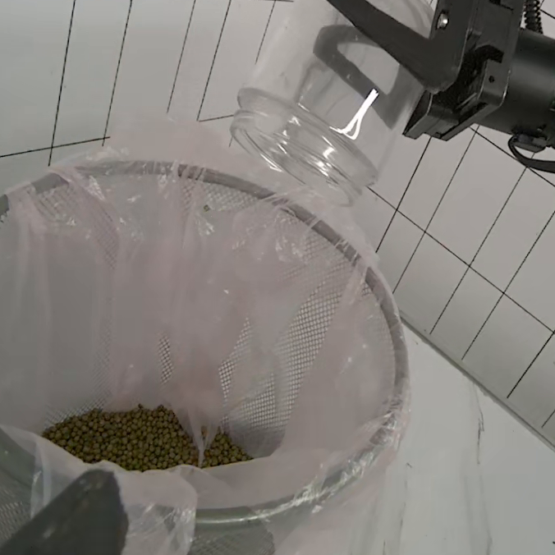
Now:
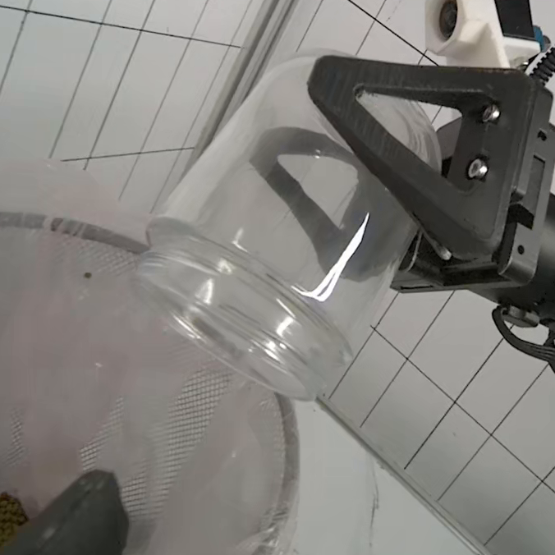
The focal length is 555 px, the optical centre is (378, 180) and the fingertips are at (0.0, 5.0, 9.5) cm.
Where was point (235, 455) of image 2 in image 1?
[350, 360]
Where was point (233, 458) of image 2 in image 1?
[349, 363]
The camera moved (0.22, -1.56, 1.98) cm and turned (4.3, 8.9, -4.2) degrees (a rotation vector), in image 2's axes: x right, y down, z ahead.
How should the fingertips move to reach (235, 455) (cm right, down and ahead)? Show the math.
Match in image 1: (350, 360)
Lens distortion: small, but non-square pixels can throw off triangulation
Estimated depth ~ 30.2 cm
Right of the camera ~ -7.9 cm
Down from the camera ~ 14.1 cm
From the fingertips = (right, down, depth) - fingertips = (-7.9, 14.1, 30.2) - (0.0, 5.0, 9.5) = (-7.9, 9.1, 20.7) cm
Between the fingers? no
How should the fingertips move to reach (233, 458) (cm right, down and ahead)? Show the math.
Match in image 1: (349, 363)
Lens distortion: small, but non-square pixels can throw off triangulation
Estimated depth ~ 30.1 cm
Right of the camera ~ -7.9 cm
Down from the camera ~ 14.2 cm
From the fingertips = (right, down, depth) - fingertips = (-7.9, 14.2, 30.1) - (0.0, 5.0, 9.5) = (-7.9, 9.2, 20.6) cm
Between the fingers? no
